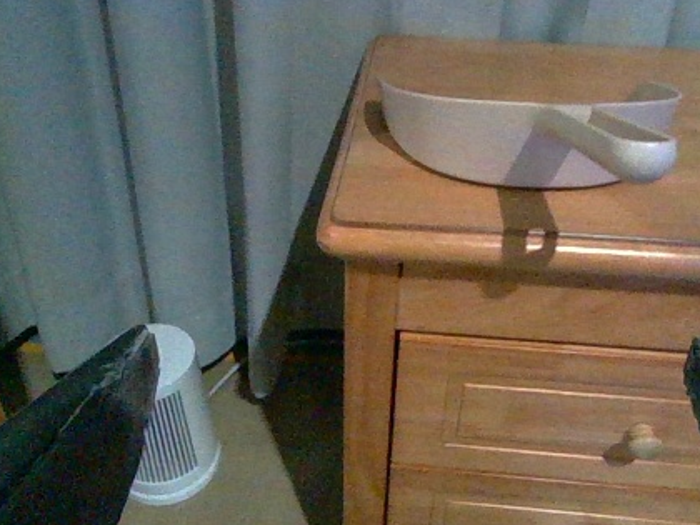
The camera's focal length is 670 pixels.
(1) Give the lateral move that would center the gripper on the cream plastic dustpan. Report lengths in mm.
Solution: To line the gripper up with the cream plastic dustpan, it needs to move 91 mm to the right.
(2) How far must the end effector move forward until its tips are level with the cream plastic dustpan in mm?
Solution: In the pointing direction, the distance still to close between the jaws and the cream plastic dustpan is 315 mm.
